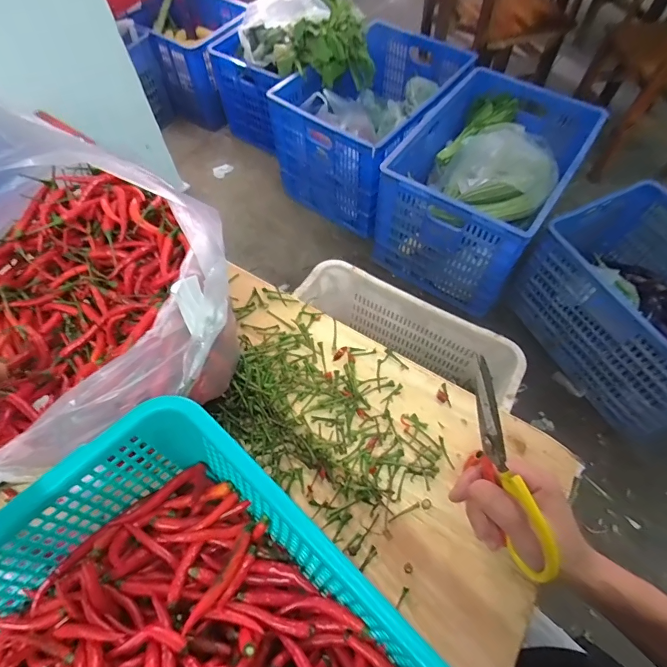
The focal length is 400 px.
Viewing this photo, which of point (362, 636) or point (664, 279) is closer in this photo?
point (362, 636)

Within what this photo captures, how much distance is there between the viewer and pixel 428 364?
123.8cm

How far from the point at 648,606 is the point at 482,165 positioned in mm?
1319

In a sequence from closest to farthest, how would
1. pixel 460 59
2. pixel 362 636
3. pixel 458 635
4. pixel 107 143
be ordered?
pixel 362 636 < pixel 458 635 < pixel 107 143 < pixel 460 59

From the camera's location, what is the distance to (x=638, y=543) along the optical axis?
1.047 metres

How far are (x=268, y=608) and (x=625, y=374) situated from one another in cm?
111.7

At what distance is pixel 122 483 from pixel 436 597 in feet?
0.985

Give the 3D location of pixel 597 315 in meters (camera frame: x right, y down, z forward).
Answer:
(0.713, -0.049, 1.084)

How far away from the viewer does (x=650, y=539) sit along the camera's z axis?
41.09 inches

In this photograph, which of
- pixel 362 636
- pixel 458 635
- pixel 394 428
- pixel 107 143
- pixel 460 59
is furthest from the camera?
pixel 460 59

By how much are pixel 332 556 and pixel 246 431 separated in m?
0.179

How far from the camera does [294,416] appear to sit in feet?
1.457

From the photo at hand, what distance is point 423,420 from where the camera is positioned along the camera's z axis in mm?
443

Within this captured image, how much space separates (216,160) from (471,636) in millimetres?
2038

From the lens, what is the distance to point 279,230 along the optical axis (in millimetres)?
1635

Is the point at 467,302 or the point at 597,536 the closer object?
the point at 597,536

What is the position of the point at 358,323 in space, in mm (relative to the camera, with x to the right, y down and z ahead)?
(80, -33, 1272)

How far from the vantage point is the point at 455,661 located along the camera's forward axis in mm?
344

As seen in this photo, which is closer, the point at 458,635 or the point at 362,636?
the point at 362,636

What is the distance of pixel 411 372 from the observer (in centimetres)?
47.3

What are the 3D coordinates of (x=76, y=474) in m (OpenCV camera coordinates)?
(-0.203, 0.111, 0.317)

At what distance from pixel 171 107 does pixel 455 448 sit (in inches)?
81.24

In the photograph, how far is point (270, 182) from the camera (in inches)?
68.18
